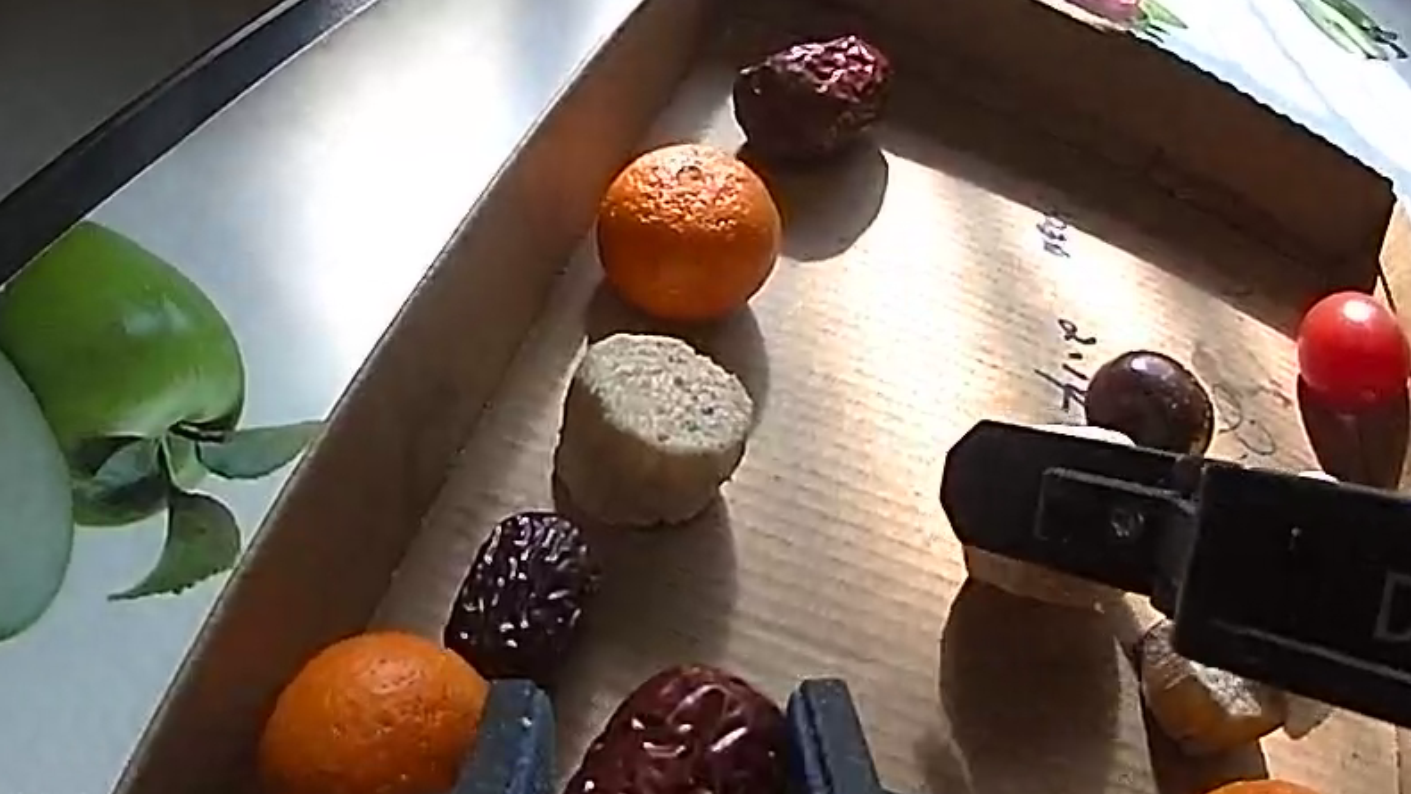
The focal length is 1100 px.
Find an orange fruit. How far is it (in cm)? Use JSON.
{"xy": [691, 227], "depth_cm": 18.8}
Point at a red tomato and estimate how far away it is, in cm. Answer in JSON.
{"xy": [1354, 357], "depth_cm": 22.3}
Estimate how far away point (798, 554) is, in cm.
17.8
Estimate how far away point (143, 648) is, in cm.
14.4
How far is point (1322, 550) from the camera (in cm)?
7.9
